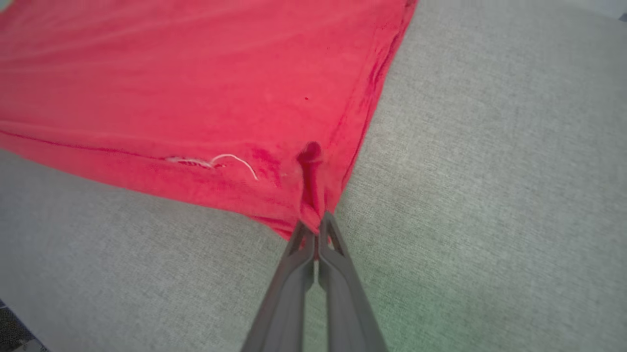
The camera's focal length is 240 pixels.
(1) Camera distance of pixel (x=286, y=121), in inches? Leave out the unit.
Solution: 5.8
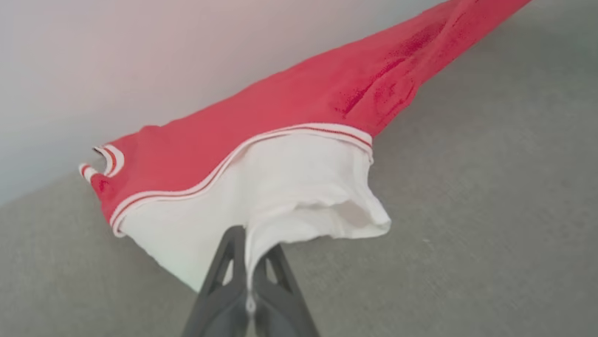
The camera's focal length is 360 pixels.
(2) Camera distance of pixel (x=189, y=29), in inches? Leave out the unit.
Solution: 15.5
